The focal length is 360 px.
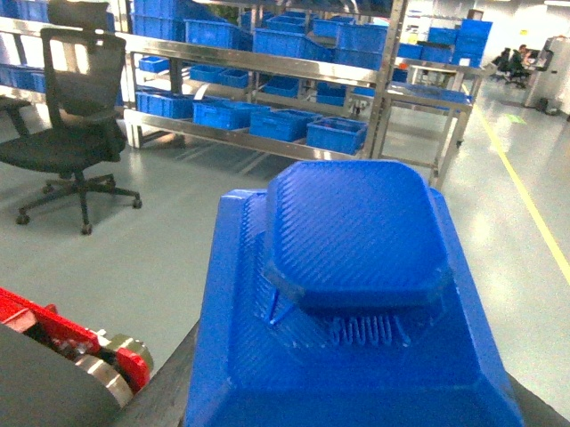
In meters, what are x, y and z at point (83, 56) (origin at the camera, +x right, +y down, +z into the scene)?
(-1.159, -0.922, 1.978)

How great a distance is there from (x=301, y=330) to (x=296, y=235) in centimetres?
1.7

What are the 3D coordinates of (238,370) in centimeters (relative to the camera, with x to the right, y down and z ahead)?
(-0.9, 2.4, 5.9)

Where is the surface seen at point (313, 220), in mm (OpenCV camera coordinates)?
(4, 0, 68)

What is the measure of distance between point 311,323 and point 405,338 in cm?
1.7

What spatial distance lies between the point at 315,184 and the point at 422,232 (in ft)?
0.074

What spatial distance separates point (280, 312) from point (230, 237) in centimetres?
2.0

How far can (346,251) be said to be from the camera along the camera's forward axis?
6.2cm

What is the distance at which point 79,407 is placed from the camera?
0.359m

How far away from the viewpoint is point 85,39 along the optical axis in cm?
195.2

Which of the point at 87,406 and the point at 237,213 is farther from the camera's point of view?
the point at 87,406

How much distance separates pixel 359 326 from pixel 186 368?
35 mm

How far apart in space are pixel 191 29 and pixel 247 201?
8.955 feet

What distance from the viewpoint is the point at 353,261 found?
0.061 metres

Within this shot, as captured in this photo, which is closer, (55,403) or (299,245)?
(299,245)

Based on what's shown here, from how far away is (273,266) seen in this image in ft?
0.197

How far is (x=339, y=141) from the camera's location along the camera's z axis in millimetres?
2415

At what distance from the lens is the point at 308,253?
6.3 cm

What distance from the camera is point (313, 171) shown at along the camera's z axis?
7.5 cm

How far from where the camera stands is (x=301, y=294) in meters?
0.058
